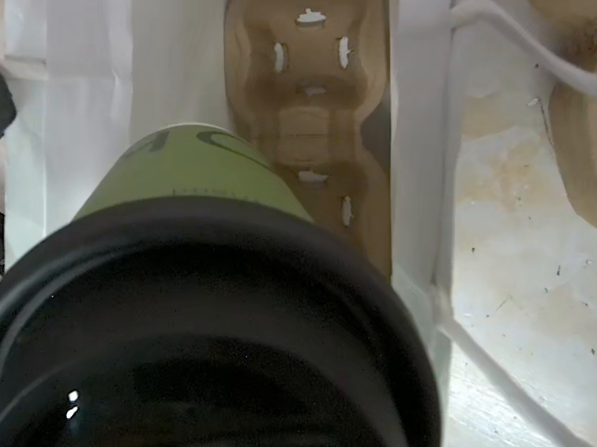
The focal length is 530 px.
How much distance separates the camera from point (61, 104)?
0.545 ft

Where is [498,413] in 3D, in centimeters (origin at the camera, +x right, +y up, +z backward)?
(12.9, -11.8, -41.4)

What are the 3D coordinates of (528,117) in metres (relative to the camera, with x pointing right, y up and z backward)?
(0.144, 0.067, -0.379)

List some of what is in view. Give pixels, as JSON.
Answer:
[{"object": "takeout coffee", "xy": [191, 199]}, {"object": "pulp carrier", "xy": [306, 61]}]

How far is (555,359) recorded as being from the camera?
40.2 cm

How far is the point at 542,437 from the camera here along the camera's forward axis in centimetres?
41.1

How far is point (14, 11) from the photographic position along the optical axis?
0.152 metres

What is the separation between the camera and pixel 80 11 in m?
0.169

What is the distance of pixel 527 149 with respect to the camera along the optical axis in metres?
0.382

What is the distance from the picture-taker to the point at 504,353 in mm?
406

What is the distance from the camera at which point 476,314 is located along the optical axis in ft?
1.331
